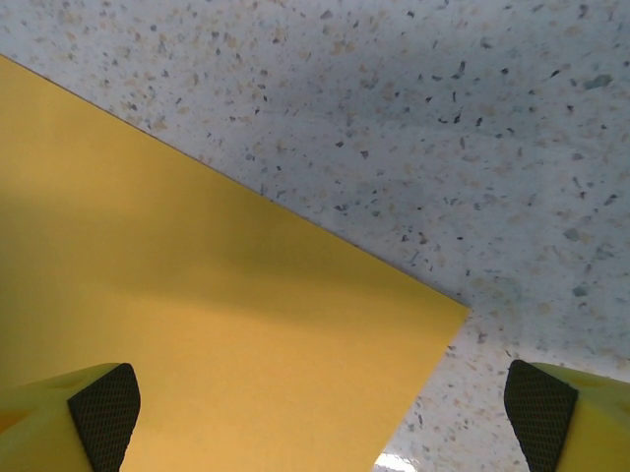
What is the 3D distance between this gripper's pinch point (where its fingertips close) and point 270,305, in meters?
0.04

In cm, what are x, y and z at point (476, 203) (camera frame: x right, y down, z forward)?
(4.9, -1.1, 11.7)

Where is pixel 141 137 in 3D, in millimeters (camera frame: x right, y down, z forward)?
(-60, -35, 131)

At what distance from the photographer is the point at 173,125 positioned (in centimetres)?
12.9

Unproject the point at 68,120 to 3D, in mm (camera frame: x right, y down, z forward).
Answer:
(-88, -42, 135)

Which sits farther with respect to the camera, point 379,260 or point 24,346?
point 24,346

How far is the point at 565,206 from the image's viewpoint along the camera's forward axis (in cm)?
11.3

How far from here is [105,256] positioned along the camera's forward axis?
136mm

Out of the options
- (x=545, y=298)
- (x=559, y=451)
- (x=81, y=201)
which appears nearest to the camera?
(x=559, y=451)

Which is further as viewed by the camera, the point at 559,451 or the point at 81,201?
the point at 81,201

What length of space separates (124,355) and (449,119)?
0.447ft

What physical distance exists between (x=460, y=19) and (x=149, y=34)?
100 millimetres

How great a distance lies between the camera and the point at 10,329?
14.4 cm

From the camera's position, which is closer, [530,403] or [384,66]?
[530,403]

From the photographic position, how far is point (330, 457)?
0.13m

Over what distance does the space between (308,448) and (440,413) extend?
46 millimetres

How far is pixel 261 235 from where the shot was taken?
12.8cm

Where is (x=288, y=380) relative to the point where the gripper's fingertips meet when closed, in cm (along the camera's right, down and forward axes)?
(-1.1, 1.3, 3.7)

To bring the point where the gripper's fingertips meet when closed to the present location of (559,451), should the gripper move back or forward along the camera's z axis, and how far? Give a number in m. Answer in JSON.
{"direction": "back", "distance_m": 0.019}

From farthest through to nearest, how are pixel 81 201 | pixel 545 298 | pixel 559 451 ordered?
pixel 81 201 → pixel 545 298 → pixel 559 451

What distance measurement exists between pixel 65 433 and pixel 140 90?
0.11 m

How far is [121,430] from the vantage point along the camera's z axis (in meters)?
0.09

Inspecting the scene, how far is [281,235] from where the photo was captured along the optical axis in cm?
12.7

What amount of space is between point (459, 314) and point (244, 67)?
0.10 m

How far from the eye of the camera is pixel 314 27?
120 millimetres

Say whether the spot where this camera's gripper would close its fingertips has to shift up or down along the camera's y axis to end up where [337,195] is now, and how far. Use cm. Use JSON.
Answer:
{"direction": "up", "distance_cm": 4.9}

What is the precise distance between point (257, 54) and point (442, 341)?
109 mm
